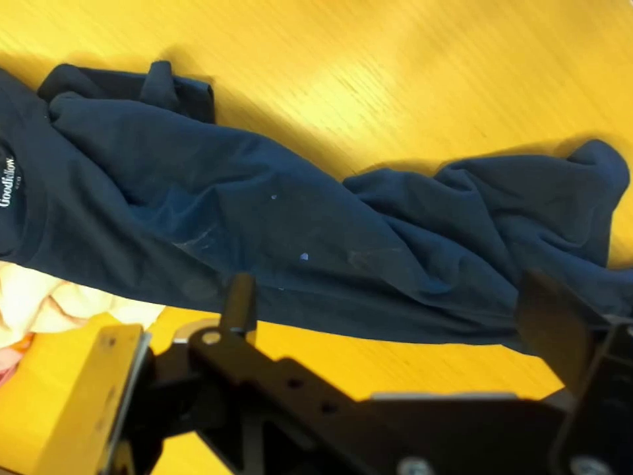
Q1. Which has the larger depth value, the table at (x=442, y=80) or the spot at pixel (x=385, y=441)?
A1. My answer is the table at (x=442, y=80).

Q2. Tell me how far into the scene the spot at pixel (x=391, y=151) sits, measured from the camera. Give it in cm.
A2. I'd say 36.8 cm.

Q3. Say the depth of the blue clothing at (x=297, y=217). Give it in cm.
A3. It's roughly 35.3 cm from the lens.

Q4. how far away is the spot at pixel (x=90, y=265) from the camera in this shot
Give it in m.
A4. The depth is 0.363 m.

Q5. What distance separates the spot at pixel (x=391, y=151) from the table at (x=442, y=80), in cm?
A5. About 6.1 cm apart.

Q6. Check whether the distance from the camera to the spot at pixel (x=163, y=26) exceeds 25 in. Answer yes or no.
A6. No.

